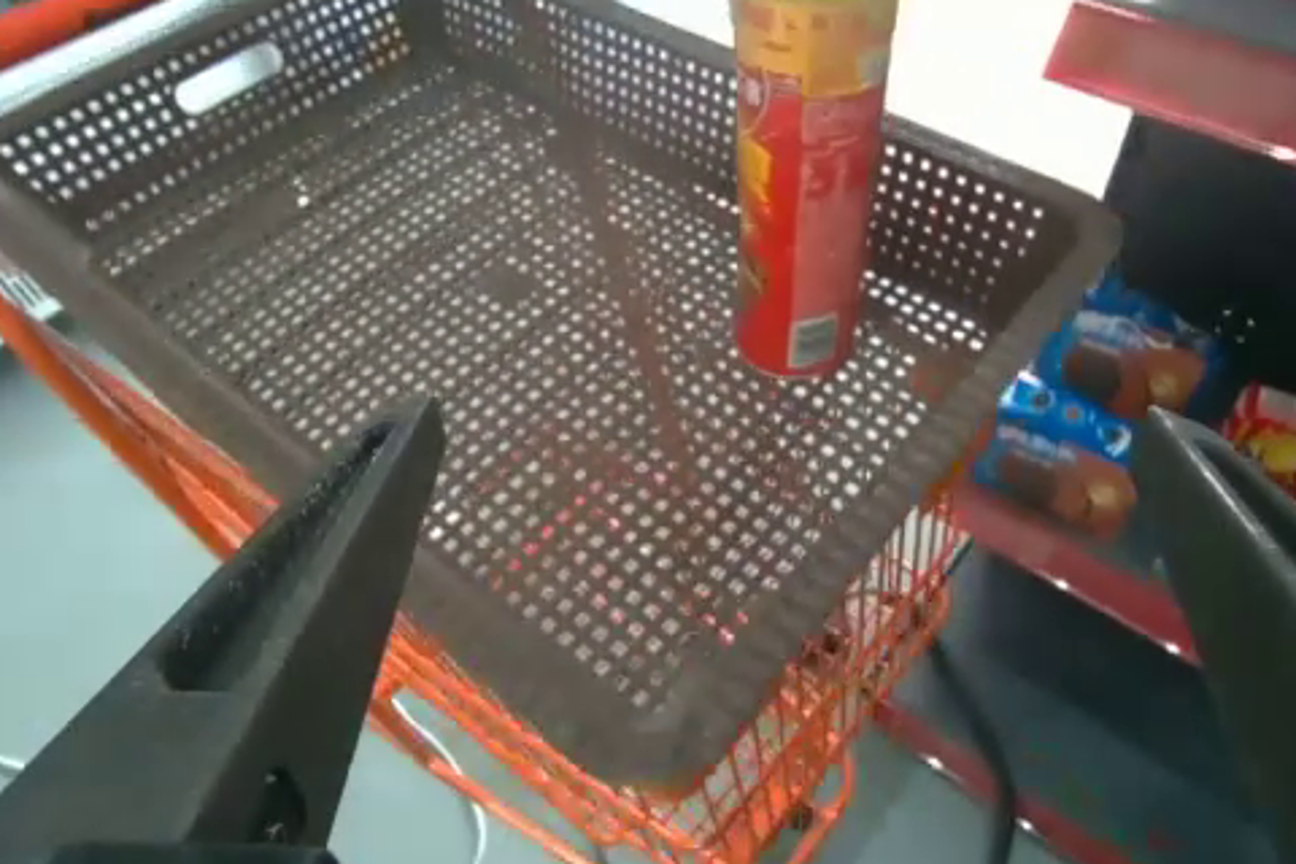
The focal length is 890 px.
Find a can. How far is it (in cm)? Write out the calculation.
Pixel: (803, 174)
Endpoints: (738, 180), (870, 180)
Size in the image = 870 − 738 = 132 px
Physical size ≈ 5.5 cm
Depth = focal length × physical size ÷ size in the image = 890 × 5.5 ÷ 132 = 37.1 cm
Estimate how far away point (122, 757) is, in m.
0.072
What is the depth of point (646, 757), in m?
0.283
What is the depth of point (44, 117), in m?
0.492
